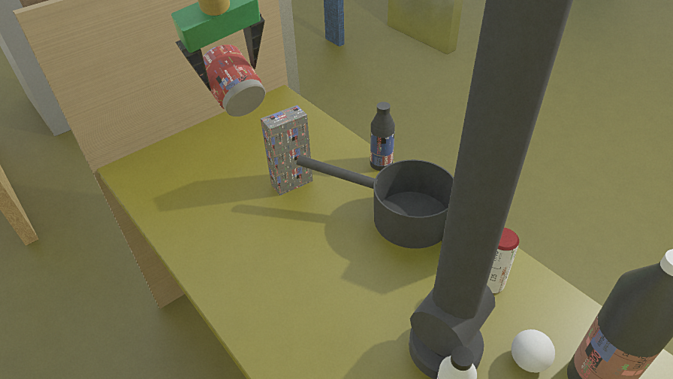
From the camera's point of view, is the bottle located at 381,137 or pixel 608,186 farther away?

Pixel 608,186

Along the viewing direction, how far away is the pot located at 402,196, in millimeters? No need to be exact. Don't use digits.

One thousand one hundred thirty-one millimetres

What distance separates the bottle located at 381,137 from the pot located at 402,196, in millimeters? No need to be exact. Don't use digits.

One hundred thirty-nine millimetres

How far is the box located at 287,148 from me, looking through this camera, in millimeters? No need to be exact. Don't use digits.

One thousand seventy-eight millimetres

